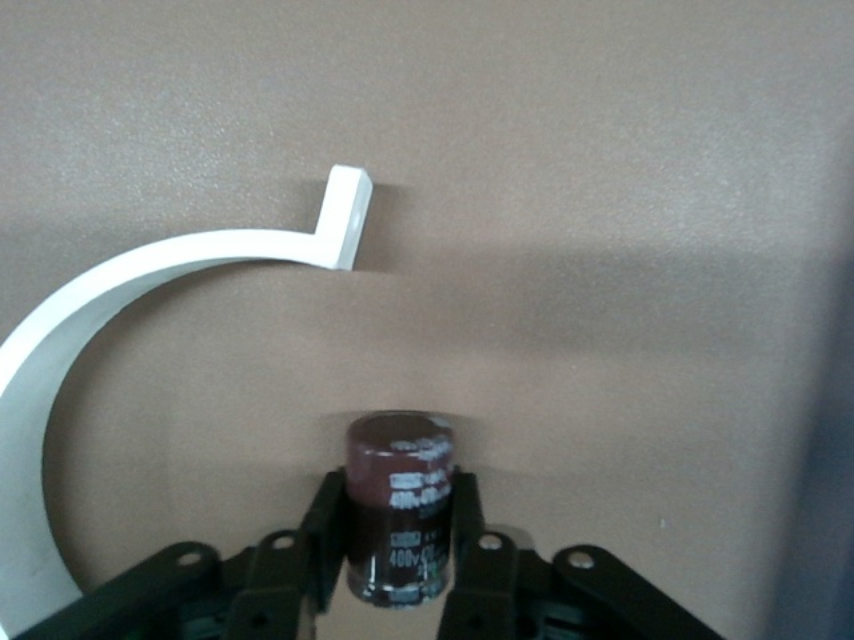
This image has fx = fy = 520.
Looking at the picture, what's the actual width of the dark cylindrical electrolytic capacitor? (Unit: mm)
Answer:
26 mm.
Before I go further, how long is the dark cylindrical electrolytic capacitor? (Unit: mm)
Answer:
52 mm.
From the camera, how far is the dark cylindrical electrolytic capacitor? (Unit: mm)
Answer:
133 mm.
